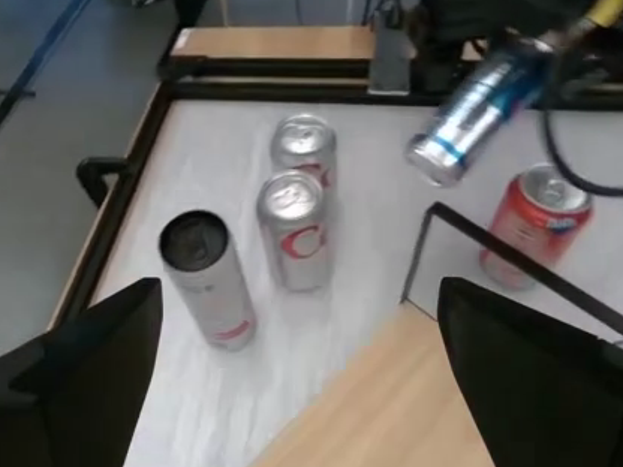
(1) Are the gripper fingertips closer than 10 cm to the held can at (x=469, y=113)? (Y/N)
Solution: N
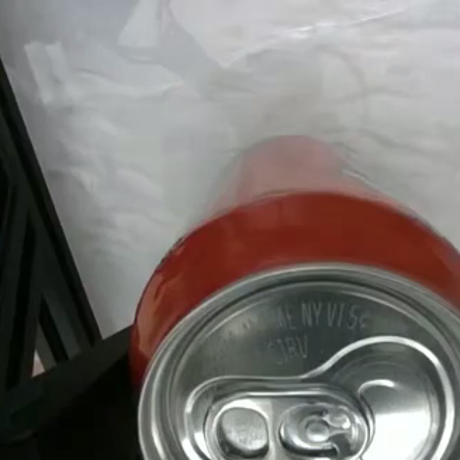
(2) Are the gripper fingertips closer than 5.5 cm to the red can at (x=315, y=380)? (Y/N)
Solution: Y
